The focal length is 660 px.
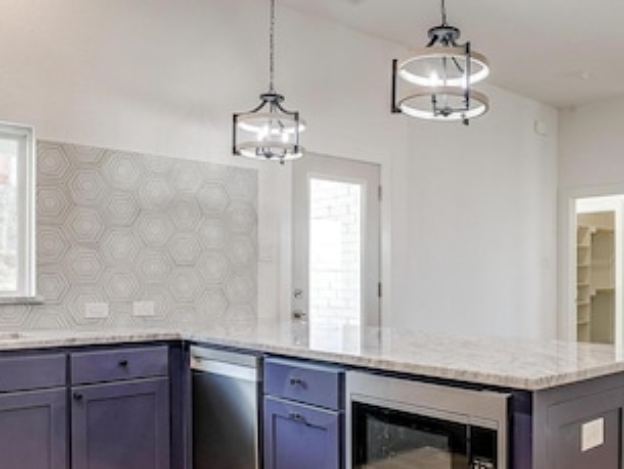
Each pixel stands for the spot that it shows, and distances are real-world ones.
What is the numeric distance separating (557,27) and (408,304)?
7.65 feet

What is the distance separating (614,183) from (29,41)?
5042mm

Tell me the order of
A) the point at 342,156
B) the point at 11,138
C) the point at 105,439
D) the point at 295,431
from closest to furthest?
the point at 295,431
the point at 105,439
the point at 11,138
the point at 342,156

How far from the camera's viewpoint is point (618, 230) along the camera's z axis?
7.76 metres

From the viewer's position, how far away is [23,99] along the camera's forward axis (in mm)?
3655

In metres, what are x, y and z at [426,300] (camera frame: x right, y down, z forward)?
(0.95, 0.54, 5.29)

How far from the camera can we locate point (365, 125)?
4.94 m

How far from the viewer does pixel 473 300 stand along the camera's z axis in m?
5.68

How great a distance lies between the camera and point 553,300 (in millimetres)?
6528

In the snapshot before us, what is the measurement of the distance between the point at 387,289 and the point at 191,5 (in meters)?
2.31

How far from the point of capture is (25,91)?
3667 mm

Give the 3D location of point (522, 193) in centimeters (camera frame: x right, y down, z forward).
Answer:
(208, -41, 627)

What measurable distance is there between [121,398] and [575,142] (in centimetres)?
523

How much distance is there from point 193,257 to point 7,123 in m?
1.15

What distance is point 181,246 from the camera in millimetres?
4045

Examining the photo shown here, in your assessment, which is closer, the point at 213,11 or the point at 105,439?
the point at 105,439

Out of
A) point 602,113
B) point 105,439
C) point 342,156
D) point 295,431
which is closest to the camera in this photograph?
point 295,431

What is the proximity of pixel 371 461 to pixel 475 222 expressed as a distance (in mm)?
3872

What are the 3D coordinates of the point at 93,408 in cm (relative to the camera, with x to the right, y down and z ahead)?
(-96, 79, 309)

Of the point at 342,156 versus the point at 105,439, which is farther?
the point at 342,156

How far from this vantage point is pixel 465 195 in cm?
566

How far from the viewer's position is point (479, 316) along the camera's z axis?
18.8 feet

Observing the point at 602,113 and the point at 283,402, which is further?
the point at 602,113
